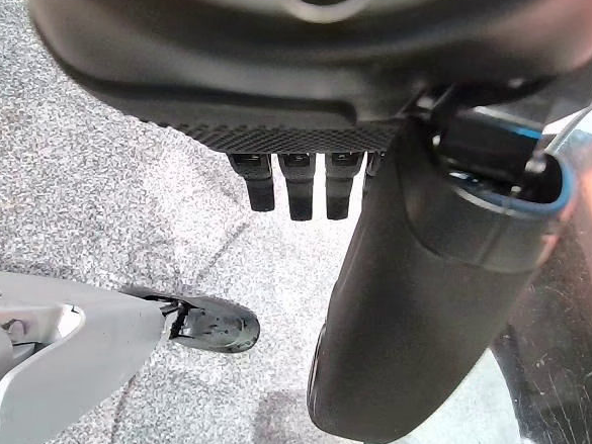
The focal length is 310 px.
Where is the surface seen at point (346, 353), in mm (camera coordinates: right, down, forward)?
(11, 29, 66)

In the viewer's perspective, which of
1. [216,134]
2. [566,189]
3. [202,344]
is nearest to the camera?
[566,189]

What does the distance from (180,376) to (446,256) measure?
46.2 centimetres

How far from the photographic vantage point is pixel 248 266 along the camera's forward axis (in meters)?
0.476

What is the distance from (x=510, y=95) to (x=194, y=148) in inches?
19.80

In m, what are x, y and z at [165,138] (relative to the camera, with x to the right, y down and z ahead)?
(-0.195, -0.125, 0.494)

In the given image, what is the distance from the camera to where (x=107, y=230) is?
0.439 metres

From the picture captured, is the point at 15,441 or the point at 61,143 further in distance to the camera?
the point at 61,143

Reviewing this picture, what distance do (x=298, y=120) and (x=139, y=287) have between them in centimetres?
44.0

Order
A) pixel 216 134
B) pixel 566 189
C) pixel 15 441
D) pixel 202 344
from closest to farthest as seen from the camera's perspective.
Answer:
pixel 566 189 < pixel 216 134 < pixel 15 441 < pixel 202 344

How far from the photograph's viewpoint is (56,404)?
162mm

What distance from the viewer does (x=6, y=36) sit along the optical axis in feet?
1.547

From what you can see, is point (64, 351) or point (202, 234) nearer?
point (64, 351)

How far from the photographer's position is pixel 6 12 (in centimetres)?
48.2

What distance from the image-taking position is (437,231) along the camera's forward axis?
4.5 cm

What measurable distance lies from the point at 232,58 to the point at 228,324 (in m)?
0.416

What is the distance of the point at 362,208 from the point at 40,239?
19.21 inches

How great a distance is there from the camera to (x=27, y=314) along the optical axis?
0.161 metres

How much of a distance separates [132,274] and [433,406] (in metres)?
0.446

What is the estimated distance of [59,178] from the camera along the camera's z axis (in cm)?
44.0

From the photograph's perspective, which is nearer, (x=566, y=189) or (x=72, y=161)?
(x=566, y=189)

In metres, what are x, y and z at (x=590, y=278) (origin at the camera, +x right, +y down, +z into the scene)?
(0.202, 0.039, 0.195)

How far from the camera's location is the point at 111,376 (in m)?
0.213
